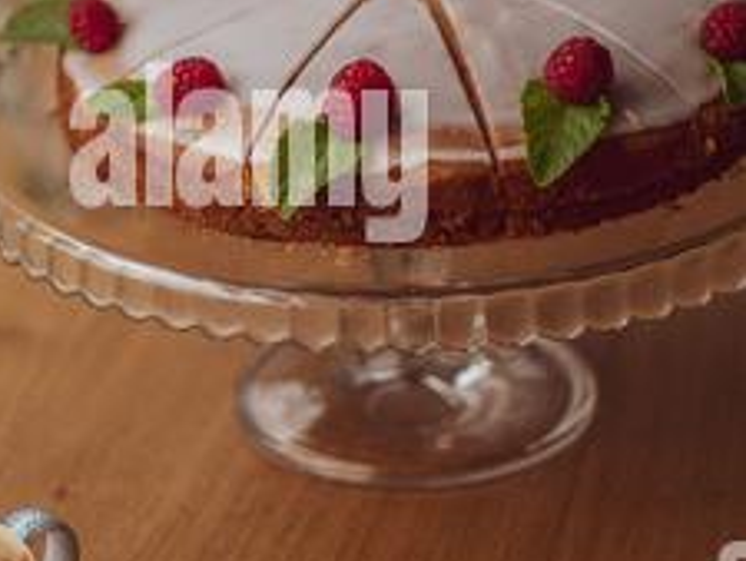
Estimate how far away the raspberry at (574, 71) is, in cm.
113.8
